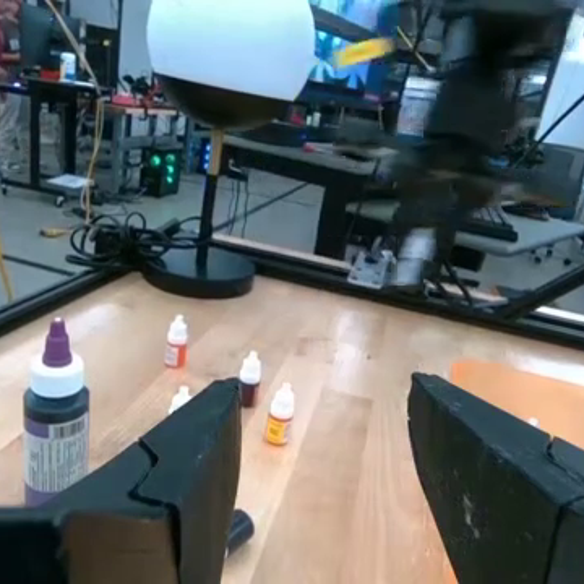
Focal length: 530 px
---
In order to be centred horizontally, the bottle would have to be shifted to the right.
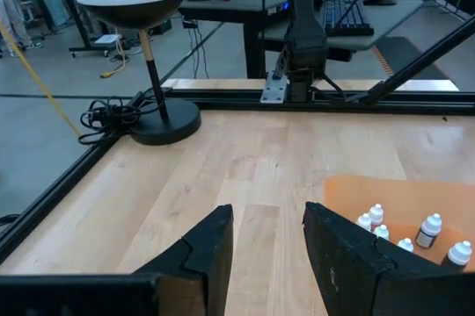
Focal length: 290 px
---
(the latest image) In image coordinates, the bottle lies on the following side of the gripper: right.
